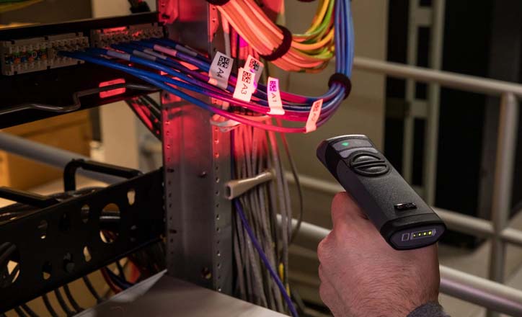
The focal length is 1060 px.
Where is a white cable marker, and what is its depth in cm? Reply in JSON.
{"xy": [274, 96], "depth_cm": 135.9}
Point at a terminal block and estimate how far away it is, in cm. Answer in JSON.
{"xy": [125, 34], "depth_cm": 137.7}
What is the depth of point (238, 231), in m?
1.517
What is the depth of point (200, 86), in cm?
132.4
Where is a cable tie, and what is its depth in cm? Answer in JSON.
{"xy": [281, 46], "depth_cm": 138.1}
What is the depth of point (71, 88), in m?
1.322
